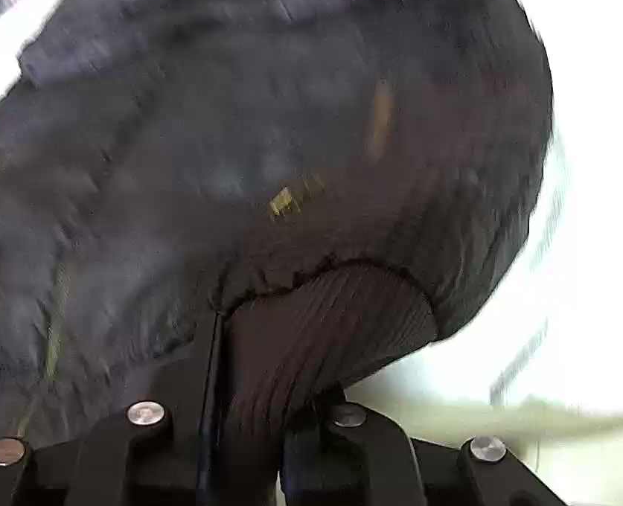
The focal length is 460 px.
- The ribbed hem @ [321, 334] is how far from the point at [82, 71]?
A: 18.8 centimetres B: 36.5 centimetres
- B
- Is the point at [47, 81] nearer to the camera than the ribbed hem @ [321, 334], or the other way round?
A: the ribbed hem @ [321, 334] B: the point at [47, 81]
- A
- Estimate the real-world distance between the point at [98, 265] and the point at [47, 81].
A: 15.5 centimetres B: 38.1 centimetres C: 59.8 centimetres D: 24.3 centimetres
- D
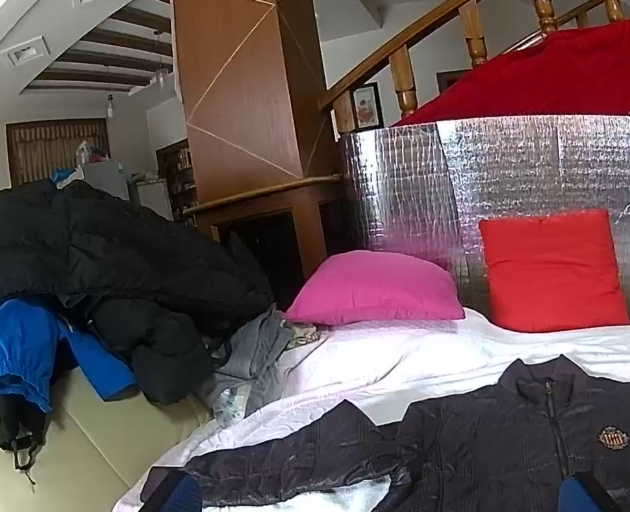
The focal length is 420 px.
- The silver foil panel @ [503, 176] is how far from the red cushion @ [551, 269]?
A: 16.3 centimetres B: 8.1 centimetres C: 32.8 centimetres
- C
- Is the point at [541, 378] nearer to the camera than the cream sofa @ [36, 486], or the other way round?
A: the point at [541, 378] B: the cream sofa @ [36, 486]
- B
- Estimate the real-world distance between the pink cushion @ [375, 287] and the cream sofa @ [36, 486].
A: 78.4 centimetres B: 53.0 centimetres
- A
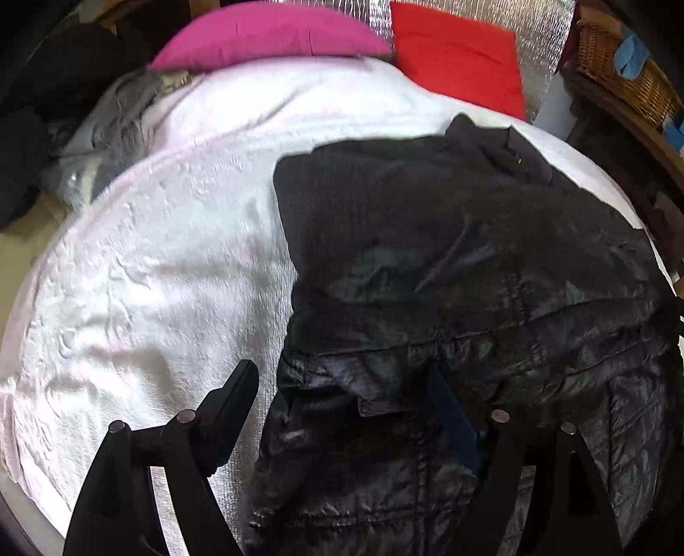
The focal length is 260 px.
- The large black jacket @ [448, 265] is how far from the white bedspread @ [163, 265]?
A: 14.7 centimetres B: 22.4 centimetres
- B
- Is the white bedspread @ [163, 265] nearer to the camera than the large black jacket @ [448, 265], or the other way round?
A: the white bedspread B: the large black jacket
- B
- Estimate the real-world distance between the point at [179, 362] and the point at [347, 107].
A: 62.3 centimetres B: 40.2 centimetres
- B
